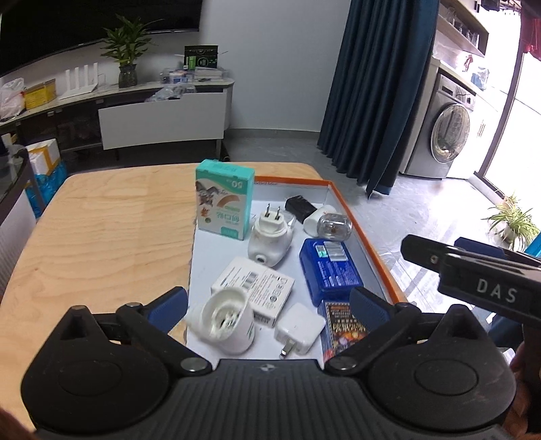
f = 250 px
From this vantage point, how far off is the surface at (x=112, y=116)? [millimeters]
892 mm

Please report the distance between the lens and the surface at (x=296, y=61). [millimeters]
1349 mm

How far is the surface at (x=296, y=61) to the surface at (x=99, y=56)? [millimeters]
1233 mm

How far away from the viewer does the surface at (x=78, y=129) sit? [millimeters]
993 mm

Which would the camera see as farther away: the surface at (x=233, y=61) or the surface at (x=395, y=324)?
the surface at (x=233, y=61)

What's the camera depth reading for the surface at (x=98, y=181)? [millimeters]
432 mm

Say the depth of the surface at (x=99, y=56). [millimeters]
943 mm

